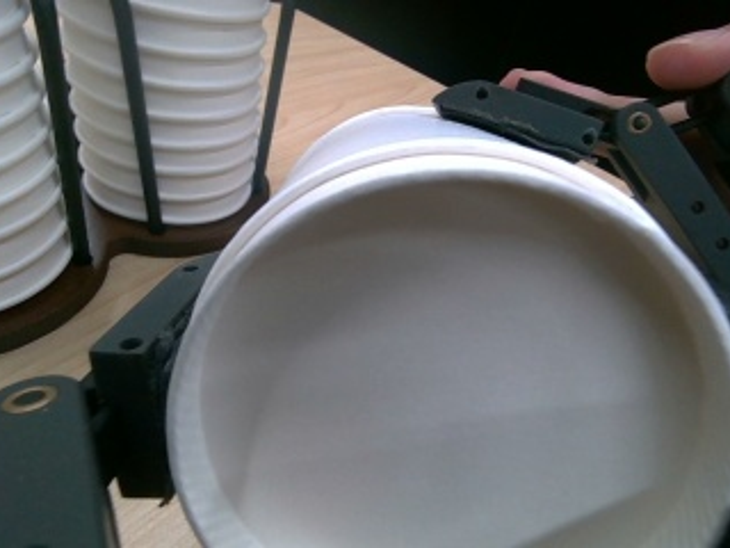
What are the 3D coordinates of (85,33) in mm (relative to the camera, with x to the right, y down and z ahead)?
(-108, -93, 193)

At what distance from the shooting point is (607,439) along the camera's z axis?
74mm

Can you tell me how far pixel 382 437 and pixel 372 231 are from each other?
1.24 inches

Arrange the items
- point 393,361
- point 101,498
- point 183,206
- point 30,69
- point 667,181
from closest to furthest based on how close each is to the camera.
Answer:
point 101,498, point 393,361, point 667,181, point 30,69, point 183,206

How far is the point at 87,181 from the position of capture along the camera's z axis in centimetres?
24.5

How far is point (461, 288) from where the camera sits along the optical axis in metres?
0.071

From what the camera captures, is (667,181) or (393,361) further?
(667,181)

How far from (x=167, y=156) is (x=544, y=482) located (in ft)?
0.685

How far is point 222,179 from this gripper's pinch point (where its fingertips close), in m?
0.170

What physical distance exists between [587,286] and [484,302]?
0.015 m

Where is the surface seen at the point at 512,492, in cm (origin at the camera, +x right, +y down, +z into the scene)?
(2.3, 3.4, 7.6)

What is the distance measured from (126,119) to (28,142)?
47 millimetres

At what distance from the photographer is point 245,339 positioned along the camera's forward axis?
0.072 m

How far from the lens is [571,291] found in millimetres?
70

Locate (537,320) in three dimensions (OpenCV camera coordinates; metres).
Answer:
(0.025, 0.007, 0.071)

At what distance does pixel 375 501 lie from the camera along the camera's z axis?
7.8cm

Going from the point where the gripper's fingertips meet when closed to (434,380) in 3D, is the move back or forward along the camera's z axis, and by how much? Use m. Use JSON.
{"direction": "back", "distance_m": 0.040}

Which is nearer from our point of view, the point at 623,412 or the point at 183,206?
the point at 623,412

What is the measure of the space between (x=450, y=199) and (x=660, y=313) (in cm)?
3.4

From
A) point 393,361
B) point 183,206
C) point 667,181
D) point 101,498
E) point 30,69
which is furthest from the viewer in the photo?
point 183,206

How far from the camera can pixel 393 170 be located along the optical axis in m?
0.062

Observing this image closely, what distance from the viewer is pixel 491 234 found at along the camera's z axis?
6.8 centimetres

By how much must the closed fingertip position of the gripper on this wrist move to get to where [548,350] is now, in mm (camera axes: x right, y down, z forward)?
(14, 4, -41)

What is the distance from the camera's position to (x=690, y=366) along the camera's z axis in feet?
0.230

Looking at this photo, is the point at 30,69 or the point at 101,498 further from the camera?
the point at 30,69

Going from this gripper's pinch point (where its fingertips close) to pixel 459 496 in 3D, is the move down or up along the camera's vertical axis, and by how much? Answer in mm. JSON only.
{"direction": "down", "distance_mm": 27}

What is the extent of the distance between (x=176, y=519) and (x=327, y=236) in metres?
0.141
